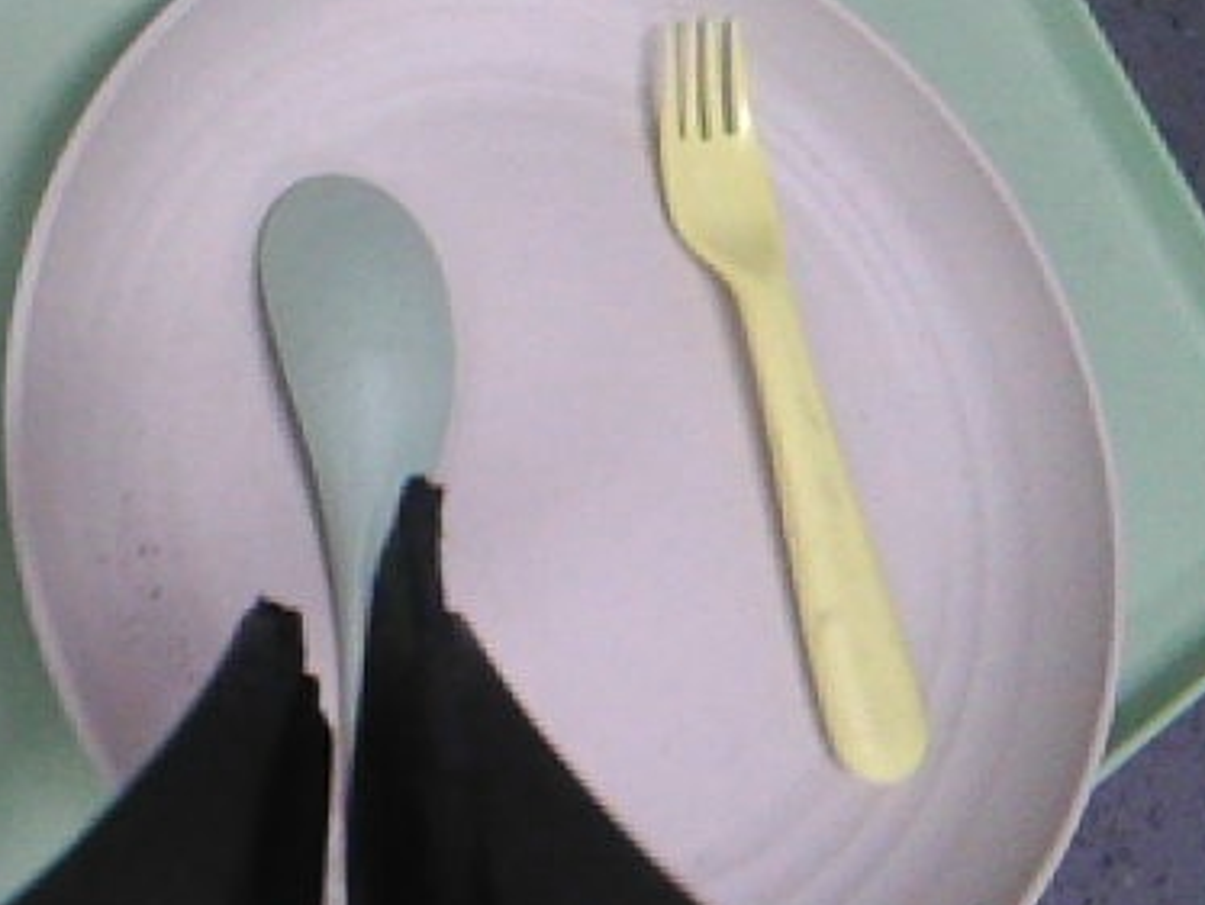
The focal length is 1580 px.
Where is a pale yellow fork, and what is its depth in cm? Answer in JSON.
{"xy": [713, 162], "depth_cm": 33.1}
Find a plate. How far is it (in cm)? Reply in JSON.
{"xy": [433, 40], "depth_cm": 30.7}
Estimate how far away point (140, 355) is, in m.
0.27
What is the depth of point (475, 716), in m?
0.10
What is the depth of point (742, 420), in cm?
32.5
